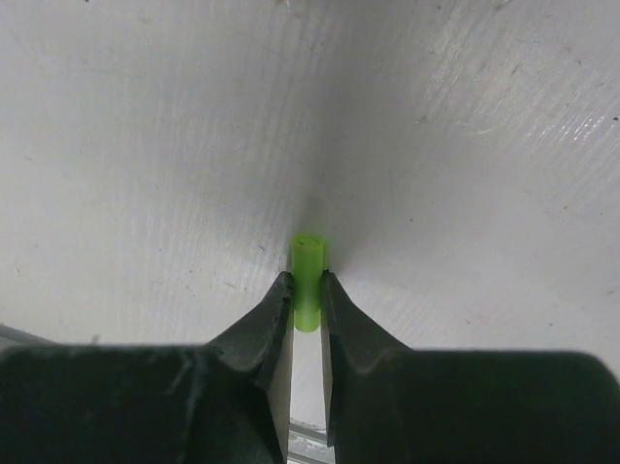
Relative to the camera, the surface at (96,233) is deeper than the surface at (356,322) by 6.3 cm.
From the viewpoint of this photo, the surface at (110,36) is 11.5 cm away.
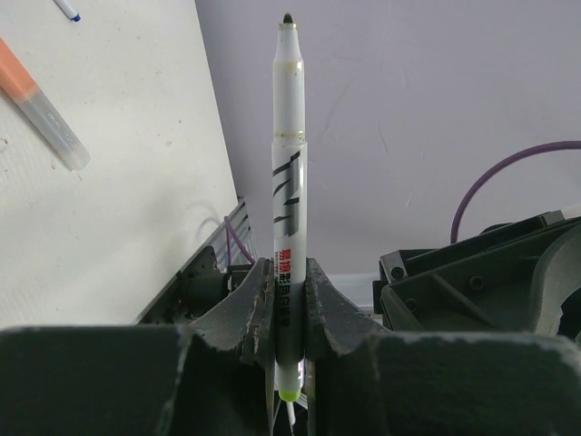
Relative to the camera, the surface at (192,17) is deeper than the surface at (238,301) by 49.9 cm.
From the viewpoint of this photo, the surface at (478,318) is 12.0 cm away.
